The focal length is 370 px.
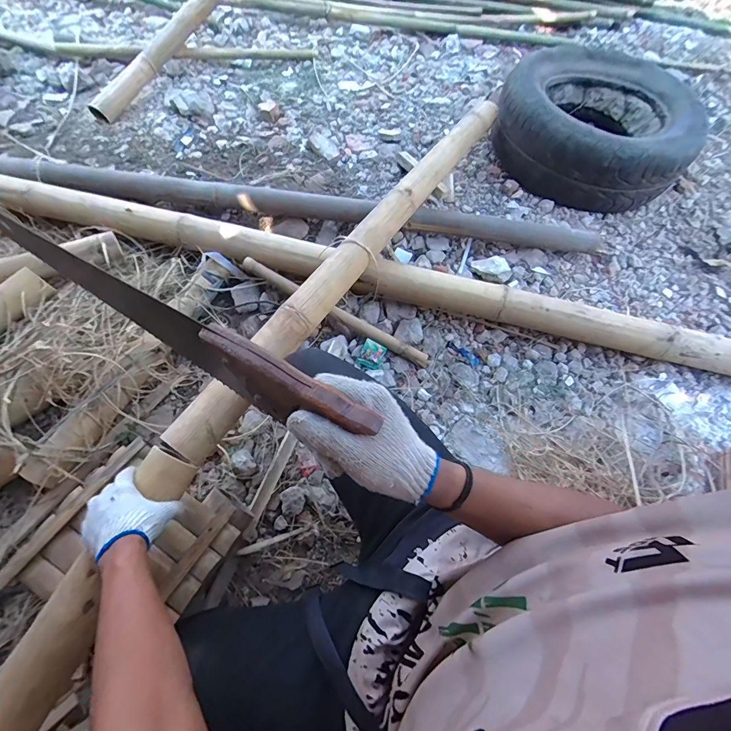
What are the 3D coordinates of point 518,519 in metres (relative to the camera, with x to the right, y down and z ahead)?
(0.146, 0.147, 0.353)

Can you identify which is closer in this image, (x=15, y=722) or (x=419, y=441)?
(x=419, y=441)

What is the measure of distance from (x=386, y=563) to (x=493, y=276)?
0.804m

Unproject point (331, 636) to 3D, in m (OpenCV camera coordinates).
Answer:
(-0.042, 0.336, 0.459)

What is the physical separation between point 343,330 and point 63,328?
0.600m

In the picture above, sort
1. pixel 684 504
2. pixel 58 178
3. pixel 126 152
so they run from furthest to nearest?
1. pixel 126 152
2. pixel 58 178
3. pixel 684 504

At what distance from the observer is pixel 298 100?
1.353 meters

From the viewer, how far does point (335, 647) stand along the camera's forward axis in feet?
1.459

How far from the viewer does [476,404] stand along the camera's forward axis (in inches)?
35.11

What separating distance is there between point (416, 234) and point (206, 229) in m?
0.564

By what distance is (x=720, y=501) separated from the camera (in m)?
0.241

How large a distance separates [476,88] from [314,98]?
60.0 centimetres

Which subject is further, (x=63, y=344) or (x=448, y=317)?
(x=448, y=317)

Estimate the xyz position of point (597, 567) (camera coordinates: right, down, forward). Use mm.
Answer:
(150, 131, 239)

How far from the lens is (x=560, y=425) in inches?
34.03

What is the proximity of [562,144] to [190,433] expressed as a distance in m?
1.159

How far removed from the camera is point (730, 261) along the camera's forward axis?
3.633 ft

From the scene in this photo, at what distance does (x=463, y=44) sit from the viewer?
145.4cm

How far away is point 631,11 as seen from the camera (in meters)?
1.423

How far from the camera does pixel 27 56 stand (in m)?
1.355

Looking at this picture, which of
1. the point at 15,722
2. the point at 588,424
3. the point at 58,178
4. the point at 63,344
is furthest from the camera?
the point at 58,178

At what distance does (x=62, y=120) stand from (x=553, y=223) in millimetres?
1616

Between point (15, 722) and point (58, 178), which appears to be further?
point (58, 178)
